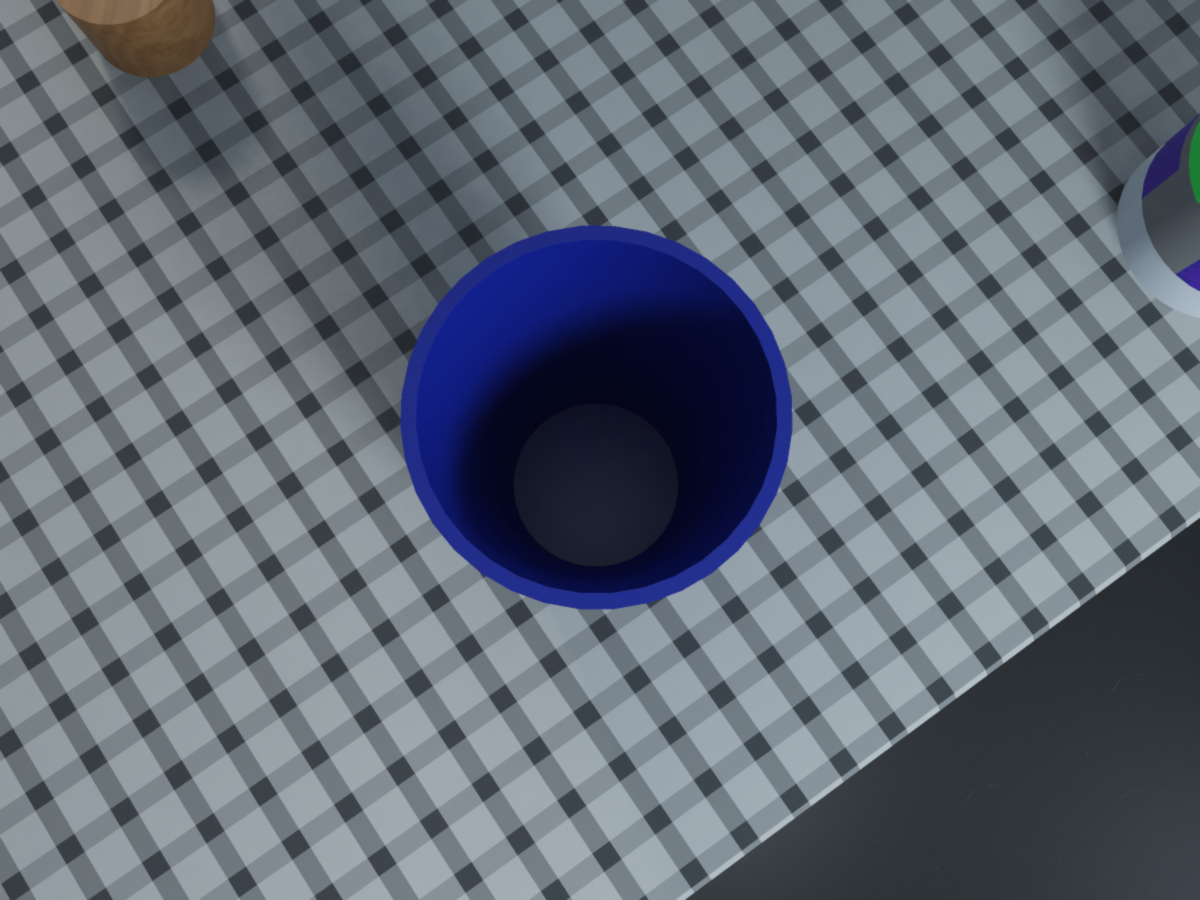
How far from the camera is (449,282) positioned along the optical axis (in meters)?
0.31

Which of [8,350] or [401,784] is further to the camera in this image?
[8,350]

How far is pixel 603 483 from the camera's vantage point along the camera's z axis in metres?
0.30

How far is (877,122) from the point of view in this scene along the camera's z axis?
0.32 m

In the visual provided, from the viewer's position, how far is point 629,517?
0.980 ft

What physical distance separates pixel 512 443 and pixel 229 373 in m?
0.09

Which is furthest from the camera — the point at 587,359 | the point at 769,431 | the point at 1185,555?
the point at 1185,555

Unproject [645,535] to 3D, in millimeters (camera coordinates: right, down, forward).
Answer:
(13, 24, 298)

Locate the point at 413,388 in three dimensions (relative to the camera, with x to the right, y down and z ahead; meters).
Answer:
(-0.036, -0.012, 0.203)

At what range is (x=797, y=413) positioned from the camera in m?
0.31

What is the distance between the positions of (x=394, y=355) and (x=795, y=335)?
11.8 cm

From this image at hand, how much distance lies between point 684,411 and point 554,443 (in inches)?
1.85

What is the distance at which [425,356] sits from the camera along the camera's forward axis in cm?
20.4

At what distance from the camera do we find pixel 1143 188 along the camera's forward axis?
304 mm

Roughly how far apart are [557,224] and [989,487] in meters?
0.15

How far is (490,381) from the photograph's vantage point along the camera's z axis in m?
0.25

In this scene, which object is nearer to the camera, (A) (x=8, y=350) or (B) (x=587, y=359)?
(B) (x=587, y=359)
